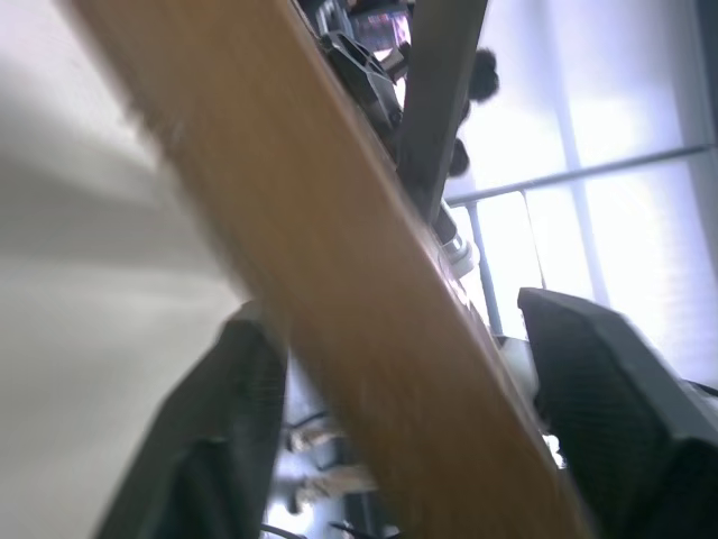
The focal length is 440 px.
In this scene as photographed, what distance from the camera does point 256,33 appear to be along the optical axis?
67 mm

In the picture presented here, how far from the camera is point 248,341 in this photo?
0.076 m

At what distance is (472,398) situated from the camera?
6.8 cm

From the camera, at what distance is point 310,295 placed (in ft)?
0.224

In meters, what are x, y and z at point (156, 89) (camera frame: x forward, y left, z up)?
(0.068, 0.031, 0.028)

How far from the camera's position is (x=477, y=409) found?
68mm

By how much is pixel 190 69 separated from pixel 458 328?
0.058 m

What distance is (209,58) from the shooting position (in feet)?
0.221

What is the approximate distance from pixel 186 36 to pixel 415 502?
0.262 feet

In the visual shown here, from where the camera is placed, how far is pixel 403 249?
0.225 ft

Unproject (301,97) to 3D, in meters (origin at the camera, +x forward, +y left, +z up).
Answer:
(0.067, 0.009, 0.027)

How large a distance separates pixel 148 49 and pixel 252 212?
0.030 meters

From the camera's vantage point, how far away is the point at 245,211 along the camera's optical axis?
68 millimetres

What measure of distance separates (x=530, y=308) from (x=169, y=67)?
0.268 ft

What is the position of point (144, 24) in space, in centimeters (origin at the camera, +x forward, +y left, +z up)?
(6.8, 3.3, 3.8)

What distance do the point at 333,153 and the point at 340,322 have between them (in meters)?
0.026

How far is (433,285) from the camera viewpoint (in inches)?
2.68
